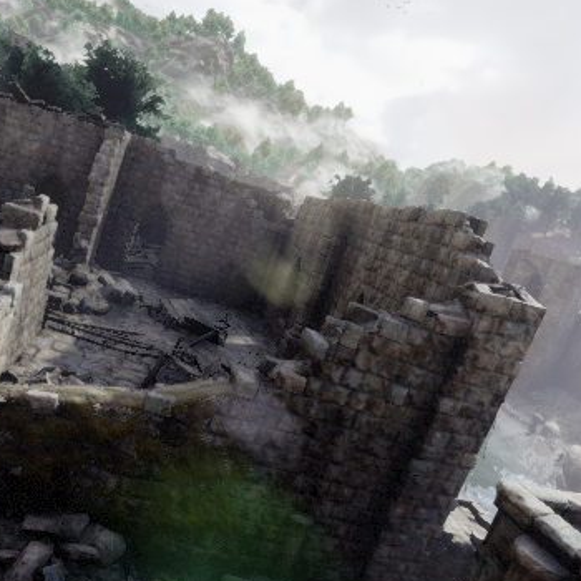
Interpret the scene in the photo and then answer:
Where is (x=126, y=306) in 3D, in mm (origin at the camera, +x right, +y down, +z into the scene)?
(-6677, 730, 21408)

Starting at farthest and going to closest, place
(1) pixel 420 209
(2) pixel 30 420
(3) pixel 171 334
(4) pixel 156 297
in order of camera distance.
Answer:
(4) pixel 156 297
(3) pixel 171 334
(1) pixel 420 209
(2) pixel 30 420

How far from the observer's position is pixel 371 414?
1075cm

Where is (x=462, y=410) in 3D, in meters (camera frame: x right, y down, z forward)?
(3.48, 2.49, 10.77)

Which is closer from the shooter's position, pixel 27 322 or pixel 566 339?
pixel 27 322

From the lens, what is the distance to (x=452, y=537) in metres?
11.8

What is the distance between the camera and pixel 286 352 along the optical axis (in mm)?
20275

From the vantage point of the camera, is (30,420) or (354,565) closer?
(30,420)

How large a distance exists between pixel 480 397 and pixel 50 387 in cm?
844

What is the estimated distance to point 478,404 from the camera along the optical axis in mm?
10810

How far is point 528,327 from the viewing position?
10.7 meters

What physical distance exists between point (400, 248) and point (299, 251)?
1029cm

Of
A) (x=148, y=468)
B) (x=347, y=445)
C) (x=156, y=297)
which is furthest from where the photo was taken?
(x=156, y=297)

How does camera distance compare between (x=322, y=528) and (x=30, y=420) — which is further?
(x=322, y=528)

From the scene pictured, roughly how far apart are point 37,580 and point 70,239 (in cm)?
2172

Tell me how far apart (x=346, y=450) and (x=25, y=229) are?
8.20 meters

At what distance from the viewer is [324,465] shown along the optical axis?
10.8 metres

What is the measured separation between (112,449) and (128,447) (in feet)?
1.02

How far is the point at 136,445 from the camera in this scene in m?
9.81

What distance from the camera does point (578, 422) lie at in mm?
40347

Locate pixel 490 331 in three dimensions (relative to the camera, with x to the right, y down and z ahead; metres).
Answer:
(3.89, 0.85, 10.50)

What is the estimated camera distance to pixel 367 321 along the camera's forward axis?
35.6 ft

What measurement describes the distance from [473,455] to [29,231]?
10.5 meters
